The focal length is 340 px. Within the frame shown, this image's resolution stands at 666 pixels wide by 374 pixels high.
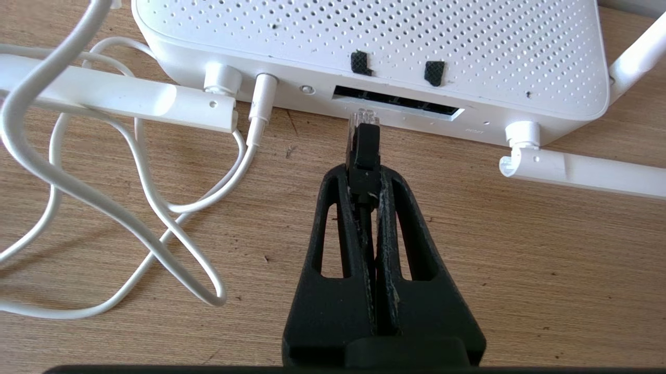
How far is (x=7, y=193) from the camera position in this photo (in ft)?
0.444

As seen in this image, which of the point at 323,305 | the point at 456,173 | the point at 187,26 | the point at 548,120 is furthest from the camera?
the point at 456,173

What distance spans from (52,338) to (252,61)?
12.8cm

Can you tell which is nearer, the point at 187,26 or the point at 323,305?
the point at 323,305

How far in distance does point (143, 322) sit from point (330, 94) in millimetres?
119

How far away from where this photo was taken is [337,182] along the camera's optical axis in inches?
4.67

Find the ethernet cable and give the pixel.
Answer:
[363, 150]

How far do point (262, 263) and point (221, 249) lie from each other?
0.059 feet

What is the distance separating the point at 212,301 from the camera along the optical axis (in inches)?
4.05

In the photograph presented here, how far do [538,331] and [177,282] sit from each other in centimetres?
16.1

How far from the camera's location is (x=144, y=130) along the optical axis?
0.493 ft

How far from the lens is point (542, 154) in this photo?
148 millimetres

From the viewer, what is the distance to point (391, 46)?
0.137 meters

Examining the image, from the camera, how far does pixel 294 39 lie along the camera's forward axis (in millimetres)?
131

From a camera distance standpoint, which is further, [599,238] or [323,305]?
[599,238]

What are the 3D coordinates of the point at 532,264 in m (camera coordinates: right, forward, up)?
(0.095, 0.164, -0.034)

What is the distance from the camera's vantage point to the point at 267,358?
0.137m

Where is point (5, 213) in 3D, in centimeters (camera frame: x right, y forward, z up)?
(-13.1, 13.3, -0.7)
